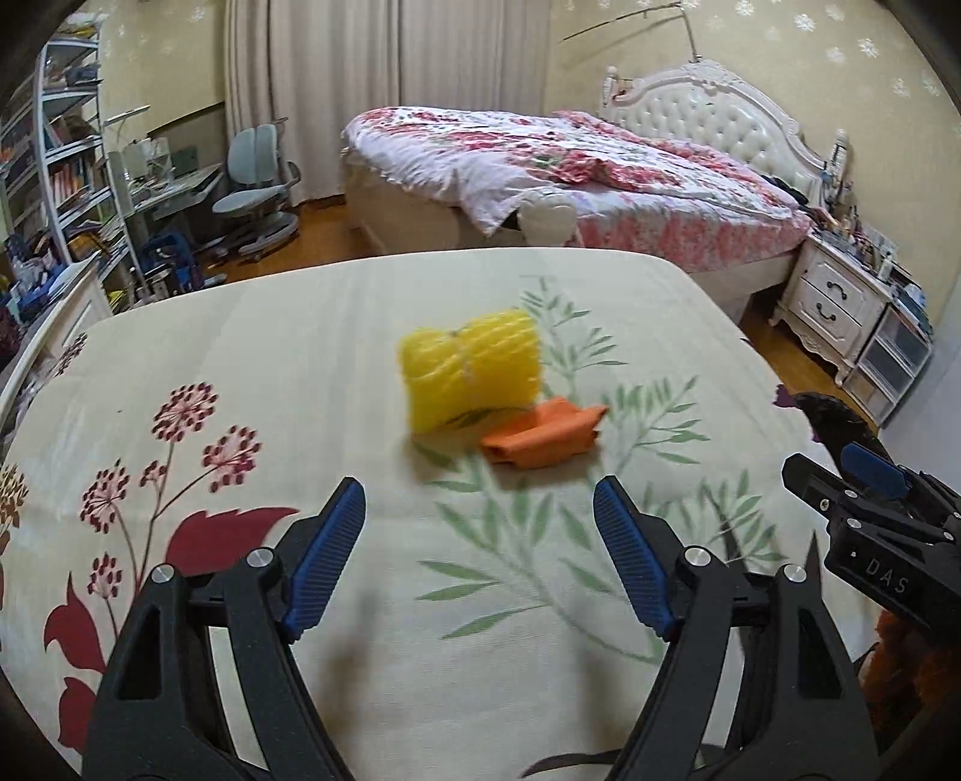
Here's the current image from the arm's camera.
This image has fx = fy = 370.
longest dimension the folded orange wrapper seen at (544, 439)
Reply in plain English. Somewhere around 6.0 cm.
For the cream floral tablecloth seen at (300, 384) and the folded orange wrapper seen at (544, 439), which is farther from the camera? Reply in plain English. That's the cream floral tablecloth.
